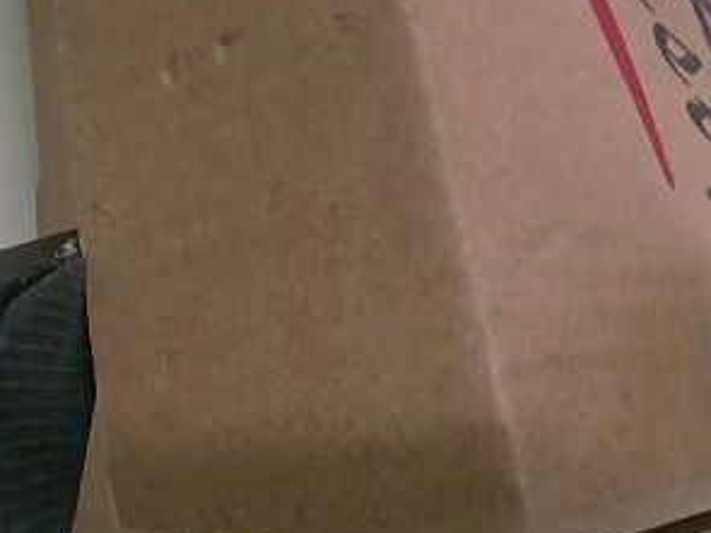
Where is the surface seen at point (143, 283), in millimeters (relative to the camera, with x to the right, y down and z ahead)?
(-20, 1, 89)

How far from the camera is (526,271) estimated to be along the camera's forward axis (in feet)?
0.26

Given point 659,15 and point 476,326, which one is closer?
point 476,326

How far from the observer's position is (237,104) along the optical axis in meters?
0.09

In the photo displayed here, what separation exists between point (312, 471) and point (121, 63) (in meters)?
0.05

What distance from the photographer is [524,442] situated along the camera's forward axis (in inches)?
2.90

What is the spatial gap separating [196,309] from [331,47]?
0.03m

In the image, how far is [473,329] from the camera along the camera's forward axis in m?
0.07

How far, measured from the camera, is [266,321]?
0.08 metres

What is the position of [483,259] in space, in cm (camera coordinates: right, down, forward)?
(1.0, -0.1, 7.6)

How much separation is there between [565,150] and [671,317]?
0.02 meters

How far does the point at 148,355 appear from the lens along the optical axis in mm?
88

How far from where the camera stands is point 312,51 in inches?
3.33

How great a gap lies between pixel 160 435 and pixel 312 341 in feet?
0.06

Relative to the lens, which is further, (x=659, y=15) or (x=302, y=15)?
(x=659, y=15)

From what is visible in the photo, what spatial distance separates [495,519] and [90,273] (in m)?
0.04

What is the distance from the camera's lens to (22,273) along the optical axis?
8.0 cm

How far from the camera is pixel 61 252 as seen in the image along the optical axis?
0.09m

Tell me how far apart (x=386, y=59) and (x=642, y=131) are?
3.9cm

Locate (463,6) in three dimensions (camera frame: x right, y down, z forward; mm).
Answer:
(10, -25, 87)
